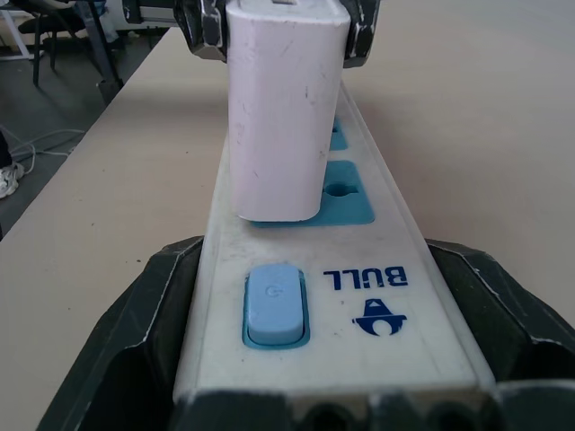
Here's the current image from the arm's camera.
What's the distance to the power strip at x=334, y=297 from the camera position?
7.5 cm
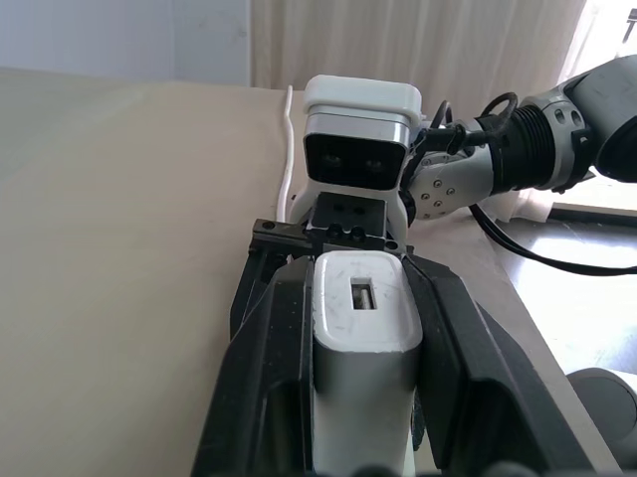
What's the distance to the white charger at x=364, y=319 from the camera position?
7.8 cm
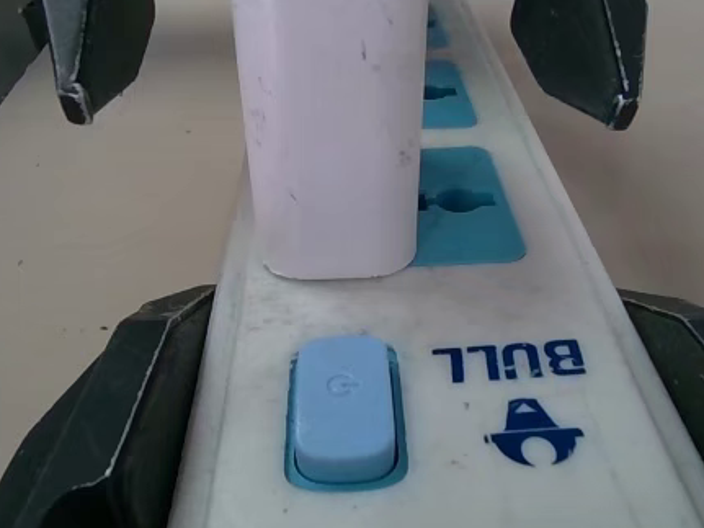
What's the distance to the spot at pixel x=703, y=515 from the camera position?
6.4 cm
